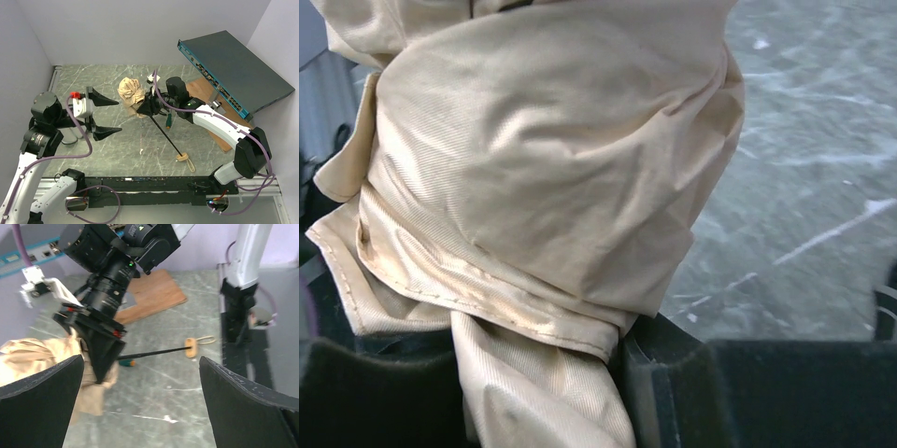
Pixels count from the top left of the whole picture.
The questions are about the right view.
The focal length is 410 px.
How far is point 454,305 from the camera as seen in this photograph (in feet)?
0.270

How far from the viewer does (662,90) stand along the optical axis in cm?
7.5

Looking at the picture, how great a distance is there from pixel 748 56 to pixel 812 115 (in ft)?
0.273

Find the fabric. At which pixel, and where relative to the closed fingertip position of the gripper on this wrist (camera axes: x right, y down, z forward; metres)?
[550,168], offset (0.004, -0.028, -0.078)

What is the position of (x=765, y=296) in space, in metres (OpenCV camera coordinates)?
(0.130, 0.056, 0.321)

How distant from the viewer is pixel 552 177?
0.235 feet

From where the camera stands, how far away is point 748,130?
36.3cm

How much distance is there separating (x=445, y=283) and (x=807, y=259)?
306mm

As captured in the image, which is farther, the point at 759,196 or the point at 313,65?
the point at 313,65

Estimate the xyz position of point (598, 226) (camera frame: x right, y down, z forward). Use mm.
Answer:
(0, 0, 78)

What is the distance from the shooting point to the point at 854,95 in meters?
0.343

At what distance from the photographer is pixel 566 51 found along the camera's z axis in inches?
2.57

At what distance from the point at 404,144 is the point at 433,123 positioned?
0.036 ft

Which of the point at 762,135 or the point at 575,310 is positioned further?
the point at 762,135

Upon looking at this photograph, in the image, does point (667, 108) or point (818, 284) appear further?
point (818, 284)

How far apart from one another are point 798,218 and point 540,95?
0.313m

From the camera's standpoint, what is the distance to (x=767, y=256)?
12.96 inches

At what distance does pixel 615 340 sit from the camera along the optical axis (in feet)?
0.293
